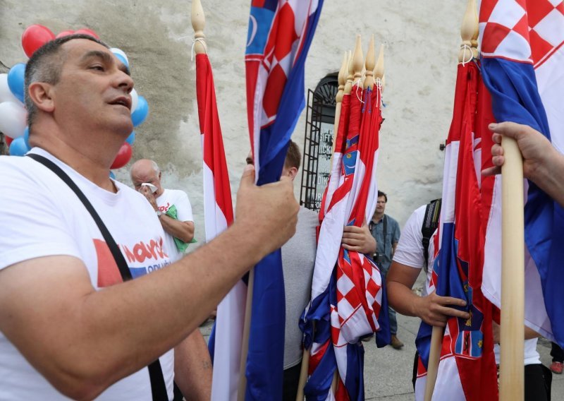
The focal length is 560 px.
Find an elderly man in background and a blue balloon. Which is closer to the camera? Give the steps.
Elderly man in background: pixel (166, 206), depth ≈ 426.2 cm
Blue balloon: pixel (17, 80), depth ≈ 363.5 cm
Comparison: 363.5 < 426.2
Closer to the camera: blue balloon
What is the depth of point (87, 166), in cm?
222.3
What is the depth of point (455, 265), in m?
2.600
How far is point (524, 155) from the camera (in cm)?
213.9
